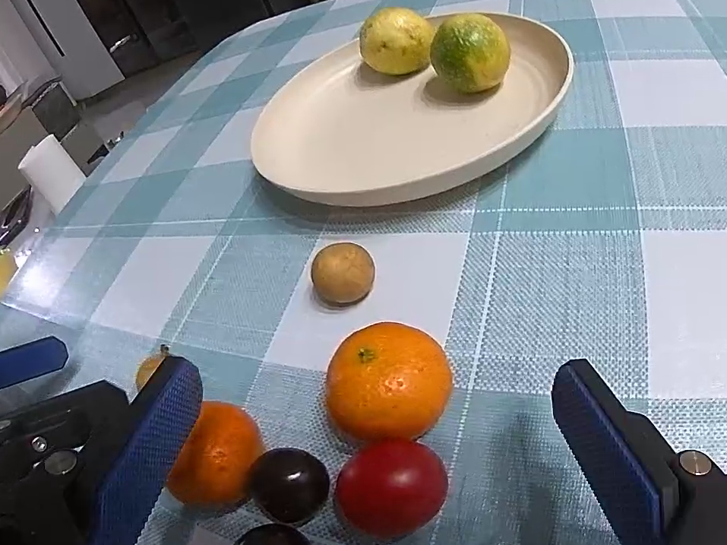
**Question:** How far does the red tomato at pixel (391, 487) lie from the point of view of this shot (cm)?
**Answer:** 11.3

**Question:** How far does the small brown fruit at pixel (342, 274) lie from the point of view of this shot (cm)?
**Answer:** 18.3

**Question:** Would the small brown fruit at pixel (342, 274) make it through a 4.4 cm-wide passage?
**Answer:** Yes.

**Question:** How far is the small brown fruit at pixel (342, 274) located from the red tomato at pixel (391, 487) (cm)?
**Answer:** 8.9

